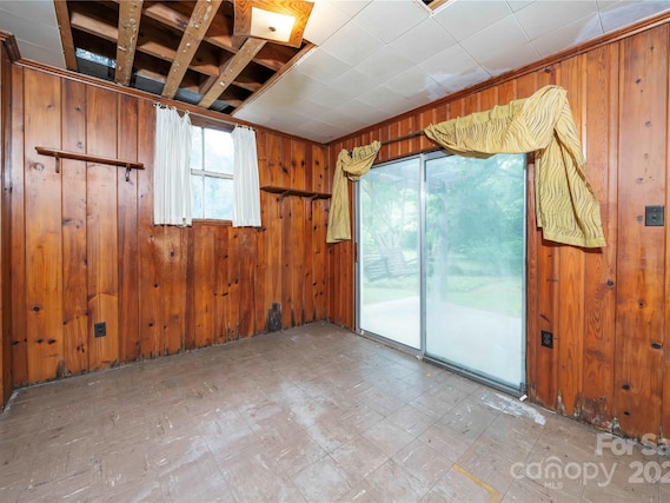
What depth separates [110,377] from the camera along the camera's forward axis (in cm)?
245

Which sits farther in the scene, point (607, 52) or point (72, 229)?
point (72, 229)

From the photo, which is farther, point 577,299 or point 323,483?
point 577,299

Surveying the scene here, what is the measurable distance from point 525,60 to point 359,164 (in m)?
1.78

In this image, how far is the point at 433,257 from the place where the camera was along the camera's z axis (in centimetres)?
275

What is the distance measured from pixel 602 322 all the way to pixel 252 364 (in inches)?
108

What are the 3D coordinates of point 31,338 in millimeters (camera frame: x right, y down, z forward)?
(-2384, 686, 2283)

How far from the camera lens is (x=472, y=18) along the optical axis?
1663 millimetres

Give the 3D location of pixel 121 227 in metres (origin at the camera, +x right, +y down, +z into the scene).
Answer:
(-1.93, -0.21, 2.62)

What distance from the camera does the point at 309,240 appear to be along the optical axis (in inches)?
154

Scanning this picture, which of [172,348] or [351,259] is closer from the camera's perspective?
[172,348]

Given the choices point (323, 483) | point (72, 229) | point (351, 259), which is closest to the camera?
point (323, 483)

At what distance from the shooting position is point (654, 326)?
5.28 feet

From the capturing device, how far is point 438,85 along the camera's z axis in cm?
239

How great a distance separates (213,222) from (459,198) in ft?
8.24

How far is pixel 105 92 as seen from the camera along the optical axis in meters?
2.53

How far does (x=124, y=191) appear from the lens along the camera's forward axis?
2628mm

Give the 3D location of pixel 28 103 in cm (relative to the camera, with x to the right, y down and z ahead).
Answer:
(-237, -115, 225)

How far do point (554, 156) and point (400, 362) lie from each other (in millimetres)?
2124

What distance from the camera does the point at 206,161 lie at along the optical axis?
10.1ft

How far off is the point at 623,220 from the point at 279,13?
2.35 meters

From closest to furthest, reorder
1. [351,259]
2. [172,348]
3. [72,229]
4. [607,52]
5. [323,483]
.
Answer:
[323,483], [607,52], [72,229], [172,348], [351,259]

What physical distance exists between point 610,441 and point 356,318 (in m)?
2.42
